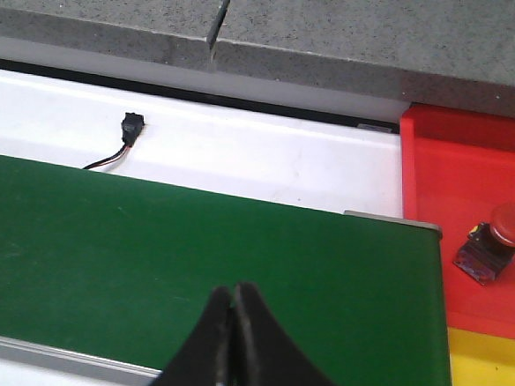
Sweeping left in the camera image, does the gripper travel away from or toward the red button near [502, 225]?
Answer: away from
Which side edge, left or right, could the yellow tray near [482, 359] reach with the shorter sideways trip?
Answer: right
